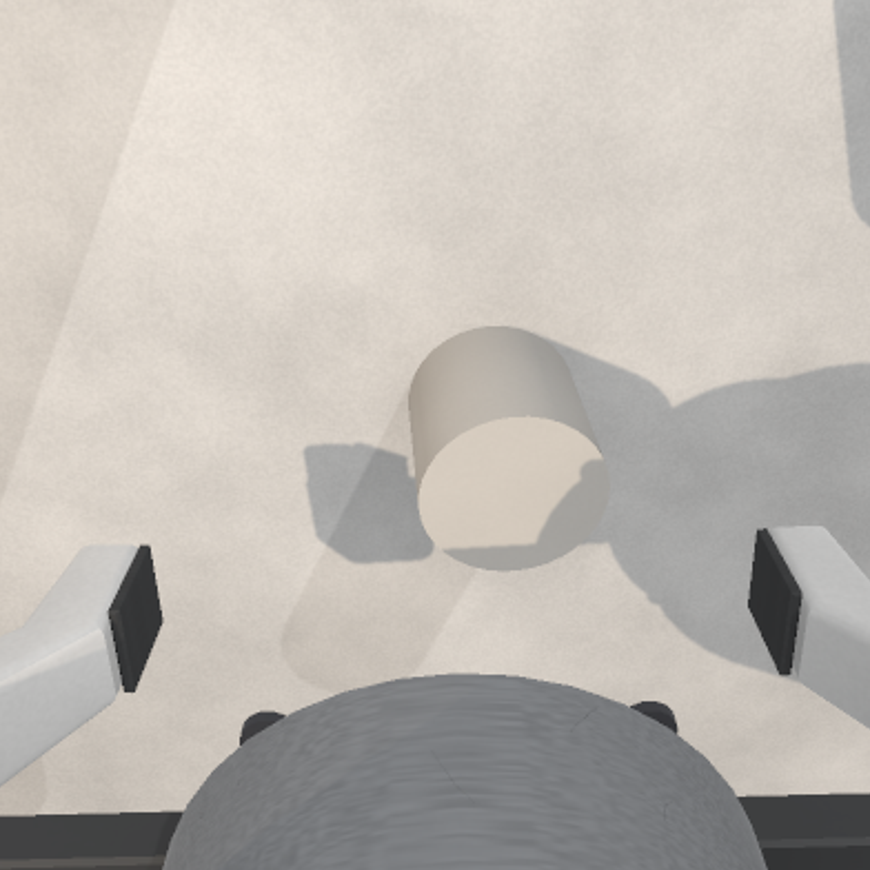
Prompt: For alignment with the point at column 842, row 416, would you move the gripper left or right?
Response: Right

Prompt: What is the depth gap between the gripper fingertips and the point at column 842, row 416, along the approach direction only?
Response: 5.8 cm

Prompt: Is the cap left or right of the gripper, and by how much?
Response: 0.8 cm to the right

Prompt: Along the approach axis only, how far from the fingertips to the cap?
Response: 1.9 cm

